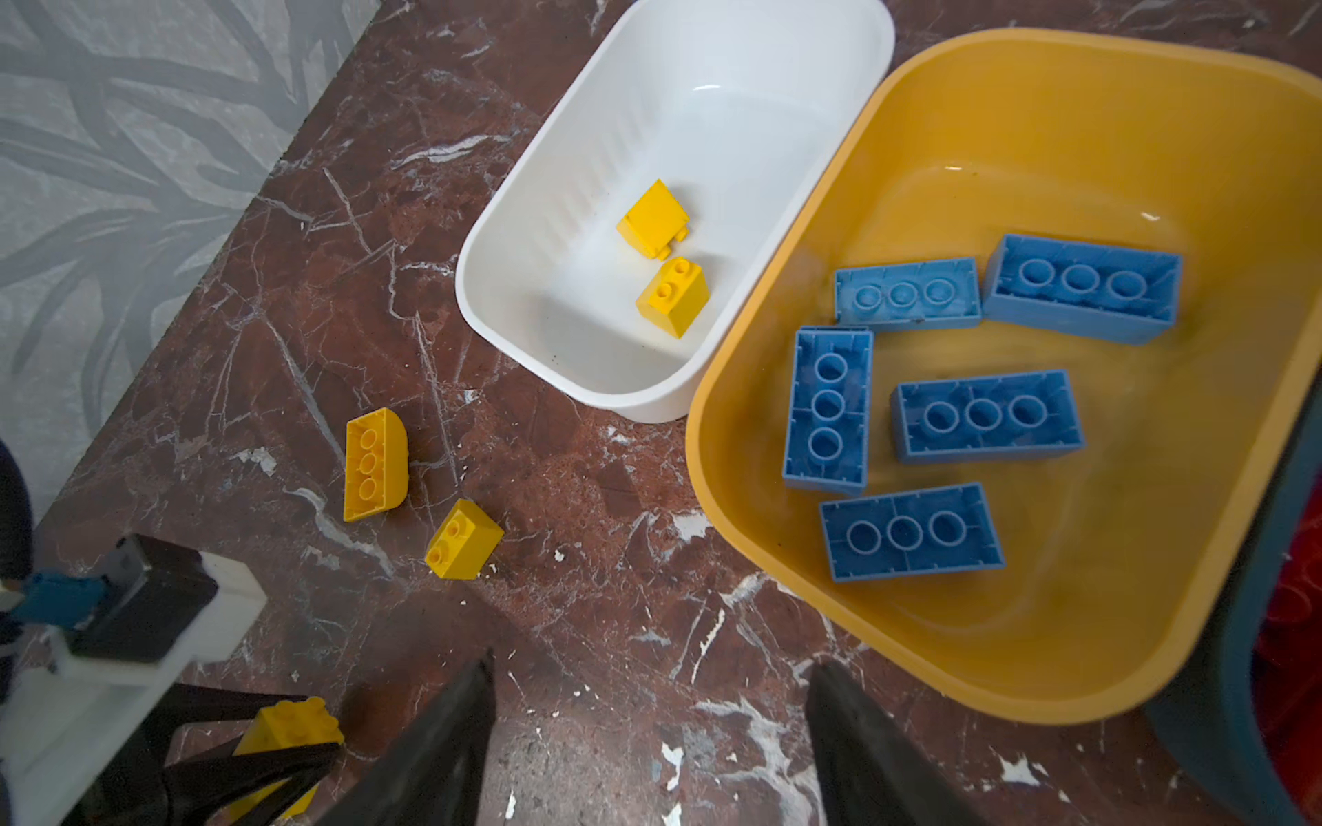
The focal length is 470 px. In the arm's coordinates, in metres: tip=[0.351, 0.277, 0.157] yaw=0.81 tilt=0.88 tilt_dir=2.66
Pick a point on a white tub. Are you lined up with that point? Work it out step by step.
White tub: at (718, 96)
Spot straight below the gripper: (734, 637)
Offset right in the image ~ 0.015 m (measured parallel to the ground, though from here the point appears left of the landing spot)
Offset up in the image ~ 0.321 m
Image right, in the arm's axes = (cos(yaw), sin(yaw)) = (cos(0.81), sin(0.81)) = (0.689, 0.724)
Image up, in the arm's axes = (-sin(yaw), cos(yaw)) = (-0.724, 0.689)
Move = offset right * image right + offset up * image up = 0.015 * (0.689, 0.724) + 0.321 * (-0.724, 0.689) = (-0.222, 0.232) m
Target = tip + move = (0.351, 0.277) + (-0.222, 0.232) = (0.129, 0.509) m
Length of the move = sqrt((-0.222)**2 + 0.232**2) = 0.321 m
Lined up (within 0.02 m)? 0.321 >= 0.02, so no
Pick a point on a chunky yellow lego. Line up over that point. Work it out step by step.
Chunky yellow lego: at (654, 225)
Spot straight below the gripper: (734, 637)
Offset right in the image ~ -0.028 m
Offset up in the image ~ 0.215 m
Image right, in the arm's axes = (cos(yaw), sin(yaw)) = (cos(0.81), sin(0.81)) = (0.689, 0.724)
Image up, in the arm's axes = (-sin(yaw), cos(yaw)) = (-0.724, 0.689)
Move = offset right * image right + offset up * image up = -0.028 * (0.689, 0.724) + 0.215 * (-0.724, 0.689) = (-0.175, 0.128) m
Target = tip + move = (0.351, 0.277) + (-0.175, 0.128) = (0.176, 0.405) m
Length of the move = sqrt((-0.175)**2 + 0.128**2) = 0.217 m
Already lined up (within 0.02 m)? 0.217 >= 0.02, so no
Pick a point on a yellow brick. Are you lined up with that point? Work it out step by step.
Yellow brick: at (461, 546)
Spot straight below the gripper: (734, 637)
Offset right in the image ~ -0.138 m
Offset up in the image ~ 0.042 m
Image right, in the arm's axes = (cos(yaw), sin(yaw)) = (cos(0.81), sin(0.81)) = (0.689, 0.724)
Image up, in the arm's axes = (-sin(yaw), cos(yaw)) = (-0.724, 0.689)
Move = offset right * image right + offset up * image up = -0.138 * (0.689, 0.724) + 0.042 * (-0.724, 0.689) = (-0.125, -0.071) m
Target = tip + move = (0.351, 0.277) + (-0.125, -0.071) = (0.226, 0.206) m
Length of the move = sqrt((-0.125)**2 + (-0.071)**2) = 0.144 m
Lined up (within 0.02 m)? 0.144 >= 0.02, so no
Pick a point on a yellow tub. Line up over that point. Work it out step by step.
Yellow tub: at (1040, 133)
Spot straight below the gripper: (734, 637)
Offset right in the image ~ 0.166 m
Offset up in the image ~ 0.210 m
Image right, in the arm's axes = (cos(yaw), sin(yaw)) = (cos(0.81), sin(0.81)) = (0.689, 0.724)
Image up, in the arm's axes = (-sin(yaw), cos(yaw)) = (-0.724, 0.689)
Move = offset right * image right + offset up * image up = 0.166 * (0.689, 0.724) + 0.210 * (-0.724, 0.689) = (-0.038, 0.265) m
Target = tip + move = (0.351, 0.277) + (-0.038, 0.265) = (0.313, 0.542) m
Length of the move = sqrt((-0.038)**2 + 0.265**2) = 0.268 m
Already lined up (within 0.02 m)? 0.268 >= 0.02, so no
